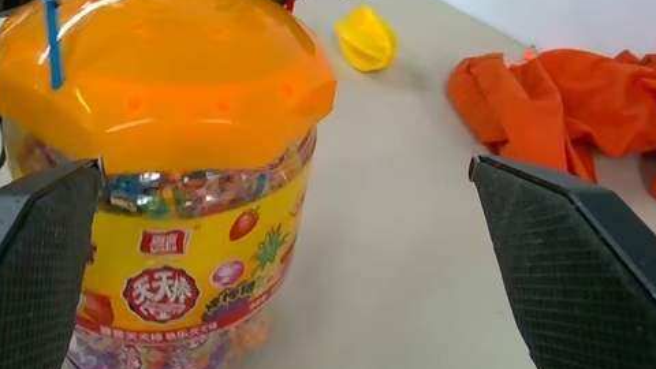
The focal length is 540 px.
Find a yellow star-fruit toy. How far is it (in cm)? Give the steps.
Location: (365, 40)
Edges: (341, 53), (392, 28)
Span in the image = sqrt((392 - 341)^2 + (53 - 28)^2) = 57 px
Actual span ≈ 6.6 cm
Depth = focal length * actual span / span in the image = 540 * 6.6 / 57 = 62.5 cm
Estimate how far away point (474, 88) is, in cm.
58.3
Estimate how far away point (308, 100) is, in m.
0.210
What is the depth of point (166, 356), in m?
0.249
